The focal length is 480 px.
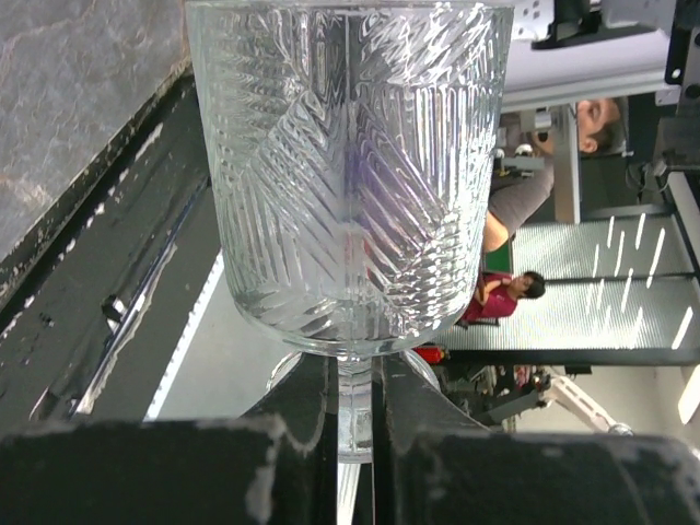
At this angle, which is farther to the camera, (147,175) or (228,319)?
(228,319)

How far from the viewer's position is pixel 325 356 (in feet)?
0.346

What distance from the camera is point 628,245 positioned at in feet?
14.544

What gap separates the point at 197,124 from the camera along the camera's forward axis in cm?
41.1

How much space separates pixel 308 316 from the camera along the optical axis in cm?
10.0

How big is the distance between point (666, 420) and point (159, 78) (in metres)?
4.770

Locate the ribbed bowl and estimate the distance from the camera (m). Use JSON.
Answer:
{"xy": [352, 163], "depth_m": 0.084}

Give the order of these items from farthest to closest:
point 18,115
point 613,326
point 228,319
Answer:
point 613,326 → point 228,319 → point 18,115

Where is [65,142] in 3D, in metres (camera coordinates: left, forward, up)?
(0.171, 0.288, 0.072)

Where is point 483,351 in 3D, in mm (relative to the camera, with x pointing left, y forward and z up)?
(-1260, 4407, -838)

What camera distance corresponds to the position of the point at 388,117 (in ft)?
0.265

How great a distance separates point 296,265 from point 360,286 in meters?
0.013

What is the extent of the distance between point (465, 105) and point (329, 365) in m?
0.058

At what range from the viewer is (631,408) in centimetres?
401.6

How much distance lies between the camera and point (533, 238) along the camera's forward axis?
470.1cm

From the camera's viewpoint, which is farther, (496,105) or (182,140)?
(182,140)

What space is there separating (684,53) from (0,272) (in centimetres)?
33.8

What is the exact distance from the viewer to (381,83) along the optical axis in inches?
3.07
